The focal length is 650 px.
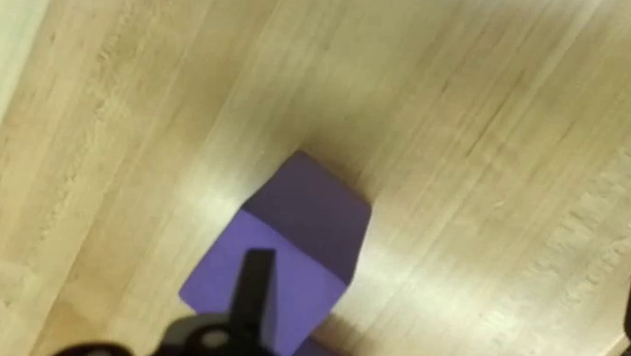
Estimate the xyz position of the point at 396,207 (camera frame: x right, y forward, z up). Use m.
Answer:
(0.032, 0.250, -0.012)

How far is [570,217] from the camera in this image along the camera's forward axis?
23.8 cm

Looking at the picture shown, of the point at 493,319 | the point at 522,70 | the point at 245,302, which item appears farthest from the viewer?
the point at 493,319

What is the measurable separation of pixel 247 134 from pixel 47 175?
0.09 meters

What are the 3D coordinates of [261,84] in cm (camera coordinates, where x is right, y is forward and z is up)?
(-2.0, 25.0, 3.6)

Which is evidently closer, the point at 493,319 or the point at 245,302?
the point at 245,302

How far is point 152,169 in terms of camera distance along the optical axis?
267 mm

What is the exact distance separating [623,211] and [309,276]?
0.13 metres

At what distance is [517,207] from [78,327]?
0.20 m

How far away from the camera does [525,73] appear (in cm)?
23.0

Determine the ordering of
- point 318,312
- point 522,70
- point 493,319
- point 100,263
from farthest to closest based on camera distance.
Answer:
1. point 100,263
2. point 493,319
3. point 522,70
4. point 318,312

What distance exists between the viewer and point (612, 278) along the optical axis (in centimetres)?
24.0

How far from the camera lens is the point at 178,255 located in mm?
274

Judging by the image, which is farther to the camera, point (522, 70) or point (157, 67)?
point (157, 67)

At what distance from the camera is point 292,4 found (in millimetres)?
240

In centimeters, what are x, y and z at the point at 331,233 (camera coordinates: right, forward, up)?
(0.5, 20.1, -1.7)

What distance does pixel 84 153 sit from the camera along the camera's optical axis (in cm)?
27.2

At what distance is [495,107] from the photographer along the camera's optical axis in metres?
0.23

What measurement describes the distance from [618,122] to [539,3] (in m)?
0.05

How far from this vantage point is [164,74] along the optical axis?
0.843ft

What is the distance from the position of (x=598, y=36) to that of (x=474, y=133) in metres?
0.05

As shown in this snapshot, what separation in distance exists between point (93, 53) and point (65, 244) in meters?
0.08

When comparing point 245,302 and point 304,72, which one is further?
point 304,72
